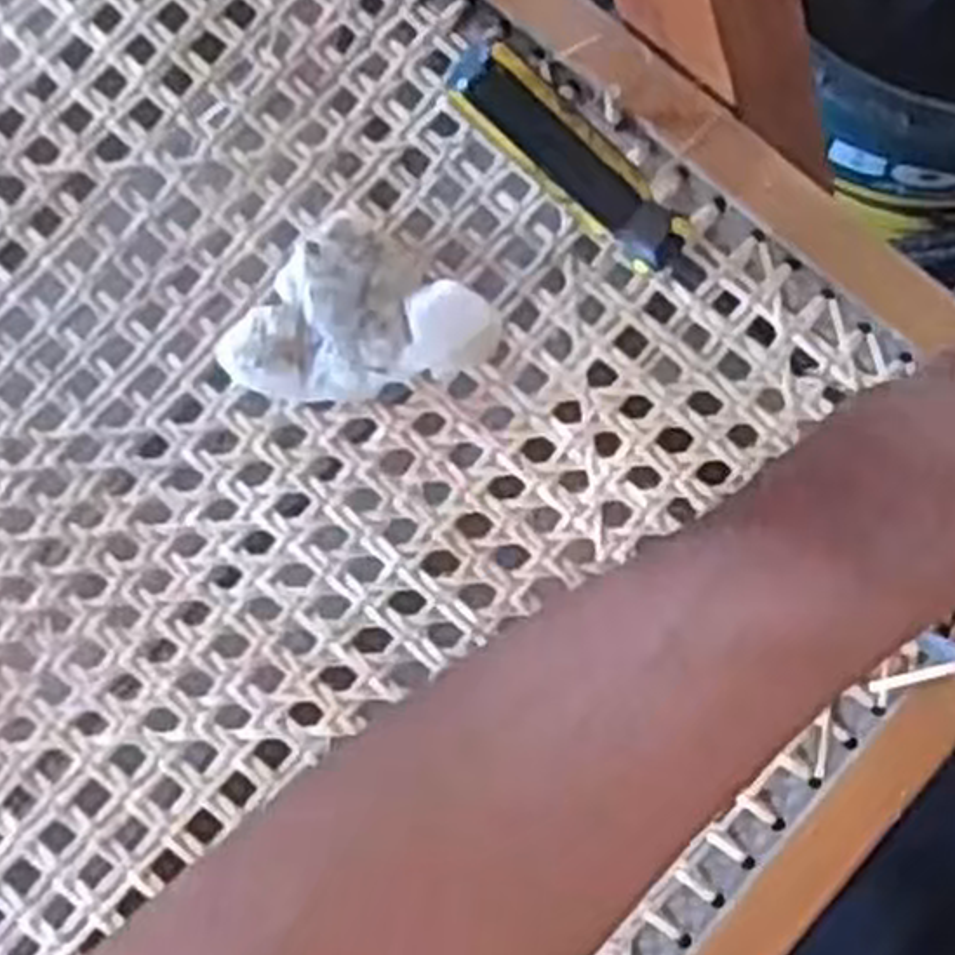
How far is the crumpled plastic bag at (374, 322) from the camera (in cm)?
42.1
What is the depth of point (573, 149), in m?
0.407
